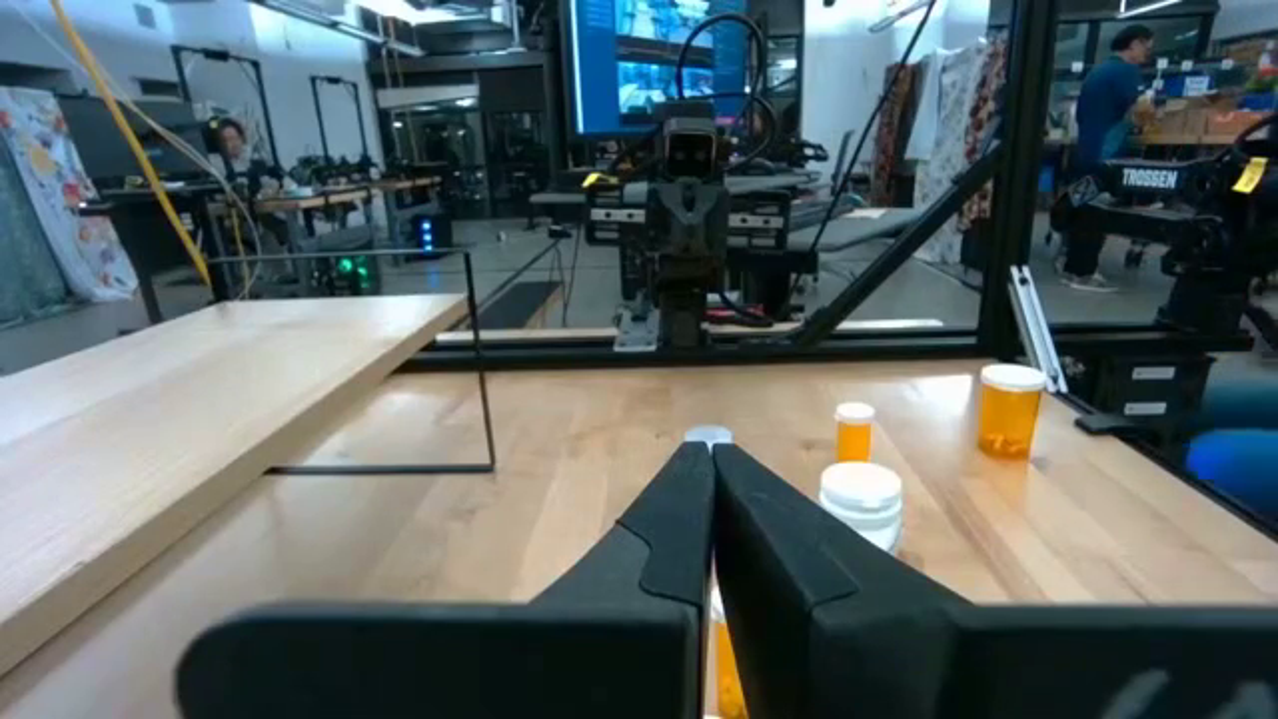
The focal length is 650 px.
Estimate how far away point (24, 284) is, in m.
4.055
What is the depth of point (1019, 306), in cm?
68.1
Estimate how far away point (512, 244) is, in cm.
479.2
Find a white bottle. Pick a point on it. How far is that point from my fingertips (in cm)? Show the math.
Where the fingertips would meet: at (704, 479), depth: about 11.0 cm
White bottle: at (863, 498), depth: about 30.7 cm
Forward = object depth - fingertip depth = 30.7 - 11.0 = 19.7 cm
Right of the fingertips: about 9.4 cm
Down from the fingertips: about 4.4 cm
Total distance = sqrt(forward^2 + right^2 + down^2) = sqrt(19.7^2 + 9.4^2 + 4.4^2) = 22.3 cm
